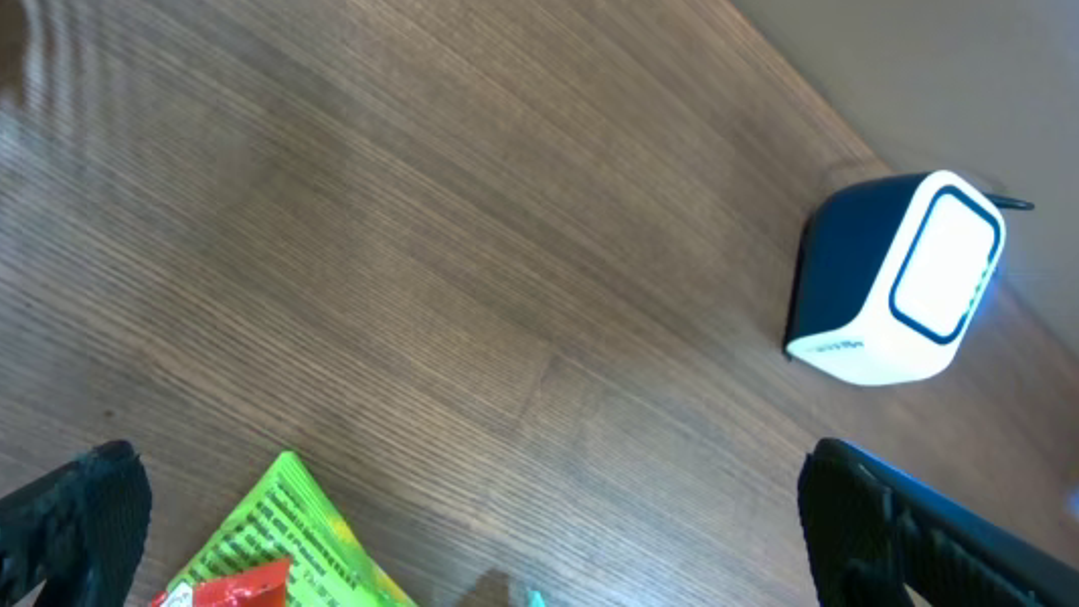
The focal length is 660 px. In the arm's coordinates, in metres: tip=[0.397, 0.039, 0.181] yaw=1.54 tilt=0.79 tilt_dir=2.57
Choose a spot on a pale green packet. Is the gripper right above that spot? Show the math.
Pale green packet: at (284, 523)
Spot straight below the gripper: (252, 412)
Offset right in the picture ≈ 0.008 m
Offset up in the picture ≈ -0.037 m
Picture right, in the arm's axes = (cos(yaw), sin(yaw)) = (cos(1.54), sin(1.54)) = (0.031, 1.000)
Picture up, in the arm's axes = (-sin(yaw), cos(yaw)) = (-1.000, 0.031)
Move = offset right × picture right + offset up × picture up = 0.008 × (0.031, 1.000) + (-0.037) × (-1.000, 0.031) = (0.037, 0.007) m
Target = tip + move = (0.397, 0.039) + (0.037, 0.007) = (0.434, 0.046) m
Length of the move = √(0.037² + 0.007²) = 0.038 m
Lined up (within 0.02 m)? 0.038 ≥ 0.02, so no
